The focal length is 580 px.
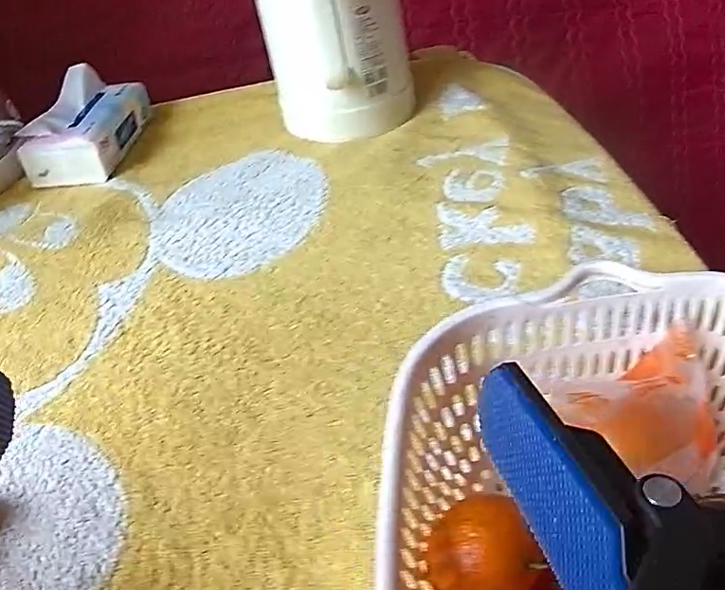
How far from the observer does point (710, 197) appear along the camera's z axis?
1.003 meters

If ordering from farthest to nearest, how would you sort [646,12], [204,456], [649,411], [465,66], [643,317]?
[646,12]
[465,66]
[204,456]
[643,317]
[649,411]

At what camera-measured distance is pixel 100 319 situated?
0.348 meters

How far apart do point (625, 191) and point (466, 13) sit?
640 millimetres

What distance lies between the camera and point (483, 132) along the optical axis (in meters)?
0.459

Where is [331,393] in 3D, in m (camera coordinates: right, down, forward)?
(-0.014, 0.049, 0.288)

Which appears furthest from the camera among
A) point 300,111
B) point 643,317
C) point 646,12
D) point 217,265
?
point 646,12

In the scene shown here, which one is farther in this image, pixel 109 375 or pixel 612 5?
pixel 612 5

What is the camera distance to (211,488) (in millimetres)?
250

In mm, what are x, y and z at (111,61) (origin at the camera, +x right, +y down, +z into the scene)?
(-456, -429, 939)

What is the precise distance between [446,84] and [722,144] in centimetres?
76.7

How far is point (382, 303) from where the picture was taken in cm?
33.2

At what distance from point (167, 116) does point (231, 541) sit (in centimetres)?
47.6

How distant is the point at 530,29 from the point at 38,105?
95.0 centimetres

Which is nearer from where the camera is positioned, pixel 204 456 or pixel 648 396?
pixel 648 396

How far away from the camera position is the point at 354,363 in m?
0.301

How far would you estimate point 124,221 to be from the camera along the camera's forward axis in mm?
423

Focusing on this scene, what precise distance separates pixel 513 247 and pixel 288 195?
0.169 m

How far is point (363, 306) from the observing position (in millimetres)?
332

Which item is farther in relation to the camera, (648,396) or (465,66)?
(465,66)

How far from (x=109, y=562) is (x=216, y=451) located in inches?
2.93

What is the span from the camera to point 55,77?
953mm

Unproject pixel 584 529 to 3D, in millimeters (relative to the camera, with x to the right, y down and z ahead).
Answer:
(35, 36, 80)
